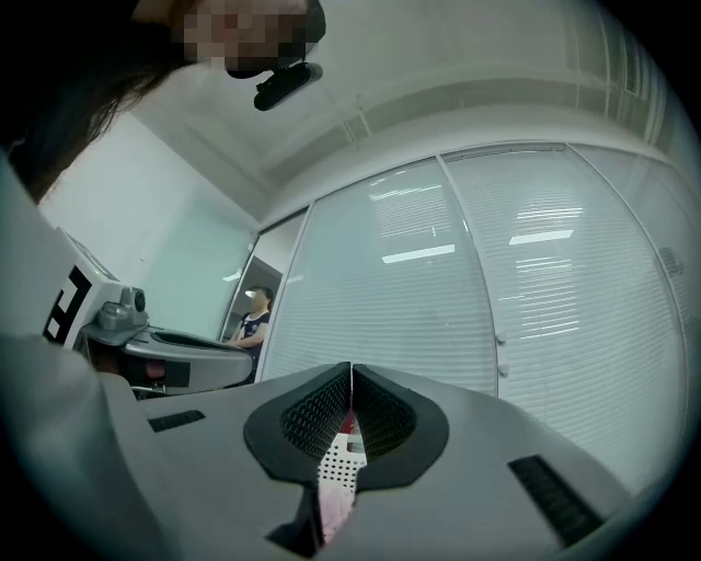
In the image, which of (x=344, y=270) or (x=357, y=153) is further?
(x=357, y=153)

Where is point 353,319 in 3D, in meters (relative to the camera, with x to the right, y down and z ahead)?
(0.010, 0.178, 0.726)

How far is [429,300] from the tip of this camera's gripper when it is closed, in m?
0.572

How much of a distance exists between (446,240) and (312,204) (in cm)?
122.5

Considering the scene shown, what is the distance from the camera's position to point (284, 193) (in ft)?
7.135

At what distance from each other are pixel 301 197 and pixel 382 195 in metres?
1.087

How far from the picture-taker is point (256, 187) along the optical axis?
2150 millimetres

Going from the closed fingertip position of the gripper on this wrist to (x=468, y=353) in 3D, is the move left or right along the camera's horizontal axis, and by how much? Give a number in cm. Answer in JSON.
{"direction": "right", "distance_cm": 38.6}

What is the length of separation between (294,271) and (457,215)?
103.3 centimetres

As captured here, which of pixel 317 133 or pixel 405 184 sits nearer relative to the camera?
pixel 405 184

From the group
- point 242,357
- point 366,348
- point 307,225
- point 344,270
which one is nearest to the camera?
point 242,357

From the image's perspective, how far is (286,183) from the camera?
241.5cm

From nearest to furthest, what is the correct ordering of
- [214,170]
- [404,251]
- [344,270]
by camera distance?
[404,251]
[344,270]
[214,170]

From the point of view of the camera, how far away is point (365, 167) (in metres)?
1.359

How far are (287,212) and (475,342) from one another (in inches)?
76.21

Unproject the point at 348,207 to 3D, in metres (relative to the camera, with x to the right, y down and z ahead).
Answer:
(-0.016, -0.524, 1.141)

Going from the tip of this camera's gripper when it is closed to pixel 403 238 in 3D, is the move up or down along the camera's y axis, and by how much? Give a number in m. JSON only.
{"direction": "up", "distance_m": 0.258}

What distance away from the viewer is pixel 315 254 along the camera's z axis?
1072 mm

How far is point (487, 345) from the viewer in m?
0.417

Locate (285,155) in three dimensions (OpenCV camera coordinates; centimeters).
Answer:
(-94.2, -178.9, 194.2)

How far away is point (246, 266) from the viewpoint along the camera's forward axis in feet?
5.844

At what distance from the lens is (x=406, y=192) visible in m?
0.925

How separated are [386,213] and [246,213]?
1.836 metres

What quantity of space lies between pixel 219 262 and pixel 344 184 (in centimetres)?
153.0

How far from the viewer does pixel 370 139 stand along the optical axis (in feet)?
5.505

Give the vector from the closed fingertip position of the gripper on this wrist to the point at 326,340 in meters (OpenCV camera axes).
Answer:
(-0.107, 0.234, 0.642)

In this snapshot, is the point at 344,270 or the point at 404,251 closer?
the point at 404,251
